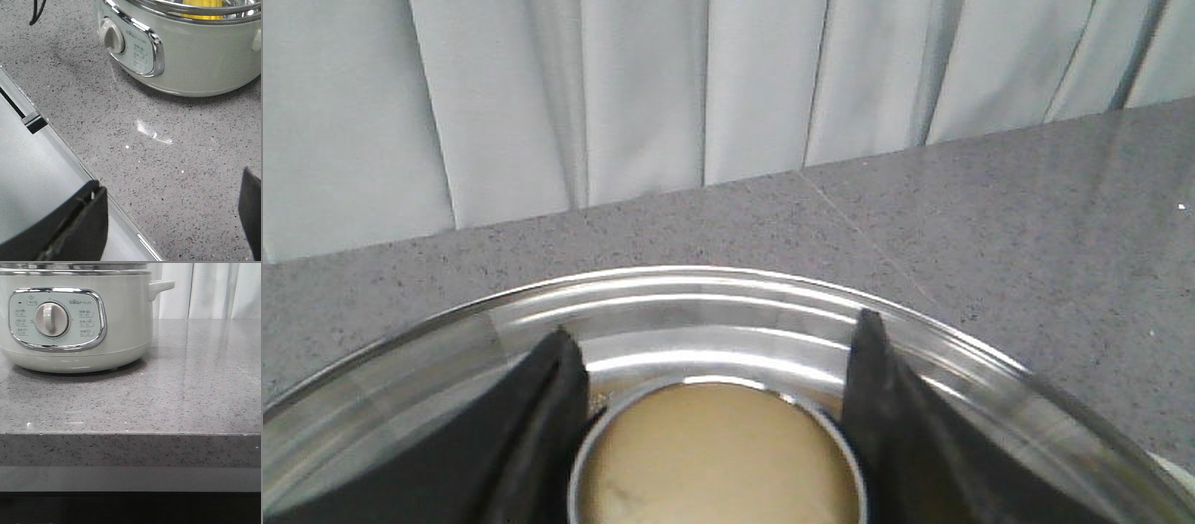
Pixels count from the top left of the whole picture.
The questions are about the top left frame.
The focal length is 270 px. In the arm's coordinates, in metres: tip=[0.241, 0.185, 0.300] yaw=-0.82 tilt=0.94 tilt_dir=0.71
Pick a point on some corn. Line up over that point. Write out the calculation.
Corn: pixel (203, 17)
Where the gripper would land: (163, 256)
Offset right in the image ≈ 0.034 m
Offset up in the image ≈ 0.177 m
Image right, in the arm's axes = (cos(yaw), sin(yaw)) = (cos(-0.82), sin(-0.82)) = (0.682, -0.731)
Image up, in the arm's axes = (-sin(yaw), cos(yaw)) = (0.731, 0.682)
Move = offset right × image right + offset up × image up = 0.034 × (0.682, -0.731) + 0.177 × (0.731, 0.682) = (0.153, 0.096) m
New position = tip + move = (0.241, 0.185) + (0.153, 0.096) = (0.394, 0.281) m
Length of the move = √(0.153² + 0.096²) = 0.181 m
Already lined up (within 0.02 m)? 0.181 ≥ 0.02, so no
